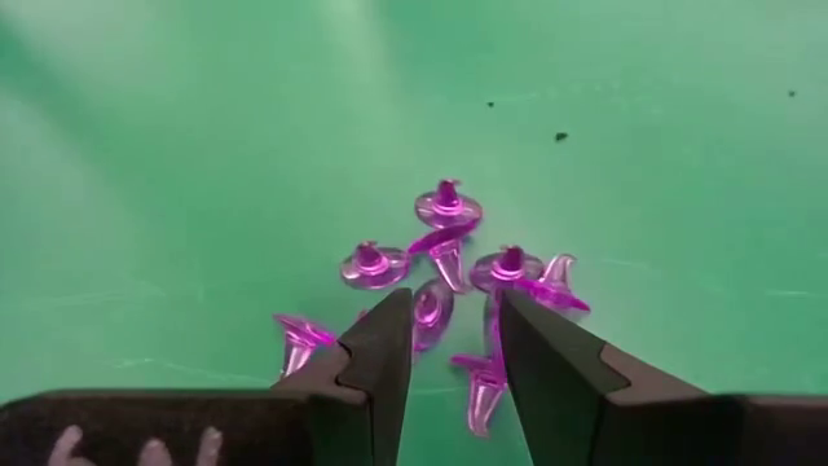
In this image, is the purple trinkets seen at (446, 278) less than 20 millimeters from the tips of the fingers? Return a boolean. False
